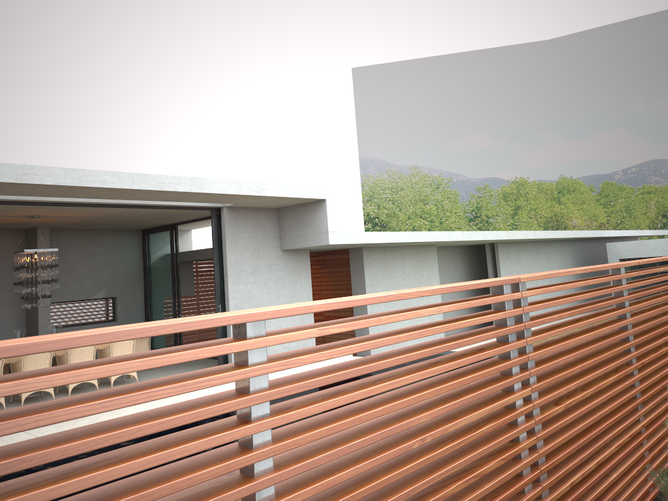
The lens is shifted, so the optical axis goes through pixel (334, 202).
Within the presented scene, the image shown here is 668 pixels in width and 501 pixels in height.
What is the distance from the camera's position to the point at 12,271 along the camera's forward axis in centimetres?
1309

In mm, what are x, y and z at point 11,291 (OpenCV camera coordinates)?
(-7288, 2029, 13024)

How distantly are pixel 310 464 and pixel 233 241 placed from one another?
9.98m

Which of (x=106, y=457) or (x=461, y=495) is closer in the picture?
(x=106, y=457)

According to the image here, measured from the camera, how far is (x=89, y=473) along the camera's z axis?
1.44 metres

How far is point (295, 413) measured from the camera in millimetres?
1923

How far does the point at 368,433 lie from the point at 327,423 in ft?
0.74

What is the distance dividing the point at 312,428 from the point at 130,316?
14.1 m

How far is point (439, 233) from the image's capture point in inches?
570

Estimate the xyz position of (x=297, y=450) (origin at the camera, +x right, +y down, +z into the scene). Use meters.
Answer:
(-0.13, 0.89, 2.06)

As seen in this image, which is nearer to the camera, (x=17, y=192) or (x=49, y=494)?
(x=49, y=494)

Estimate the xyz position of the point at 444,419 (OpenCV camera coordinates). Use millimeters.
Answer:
(504, 993, 2629)

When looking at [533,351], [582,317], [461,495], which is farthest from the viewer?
[582,317]

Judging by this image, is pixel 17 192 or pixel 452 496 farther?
pixel 17 192

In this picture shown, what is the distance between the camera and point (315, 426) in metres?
2.03

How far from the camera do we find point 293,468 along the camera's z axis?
6.19 ft

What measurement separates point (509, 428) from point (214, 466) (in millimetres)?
1863

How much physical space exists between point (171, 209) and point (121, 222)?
2.30 metres

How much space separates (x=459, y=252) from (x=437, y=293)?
1847cm

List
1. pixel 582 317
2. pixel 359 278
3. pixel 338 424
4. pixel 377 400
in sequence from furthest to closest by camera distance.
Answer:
pixel 359 278
pixel 582 317
pixel 377 400
pixel 338 424

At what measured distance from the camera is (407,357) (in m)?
2.39

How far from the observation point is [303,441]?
1931mm

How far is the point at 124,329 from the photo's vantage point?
1.54 m
